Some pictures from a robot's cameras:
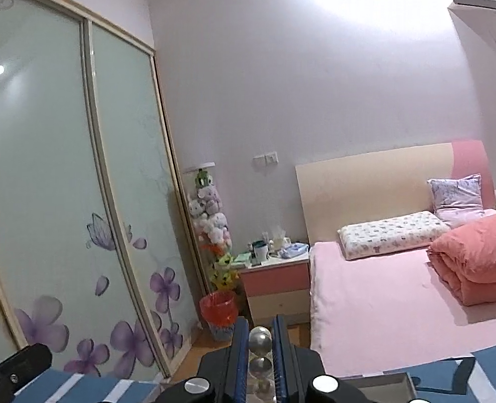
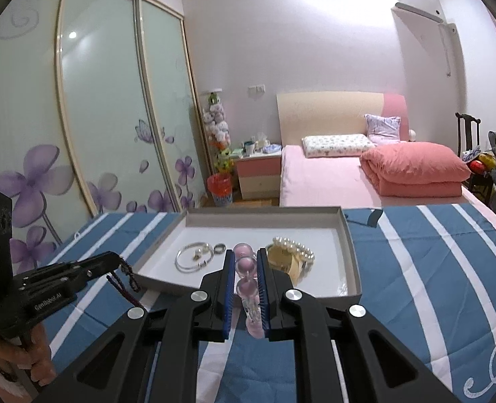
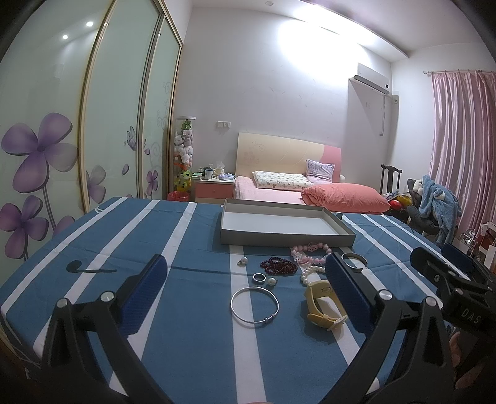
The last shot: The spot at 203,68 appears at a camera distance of 2.00 m.
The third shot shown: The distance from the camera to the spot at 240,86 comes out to 2.14 m.
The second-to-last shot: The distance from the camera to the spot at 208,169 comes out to 2.46 m.
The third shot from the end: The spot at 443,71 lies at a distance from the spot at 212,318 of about 2.52 m.
